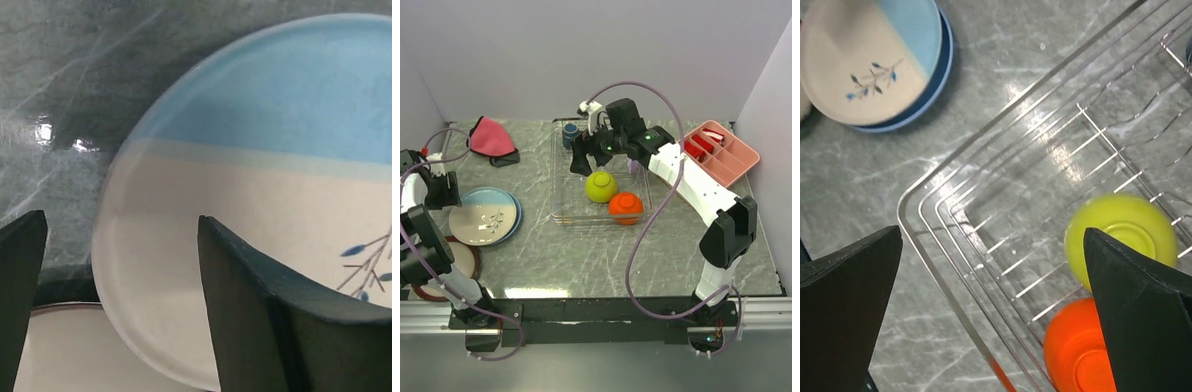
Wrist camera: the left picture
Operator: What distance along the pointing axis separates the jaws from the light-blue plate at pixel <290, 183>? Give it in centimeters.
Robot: About 3.0 cm.
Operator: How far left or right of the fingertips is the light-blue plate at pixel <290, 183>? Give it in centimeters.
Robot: Right 7.4 cm.
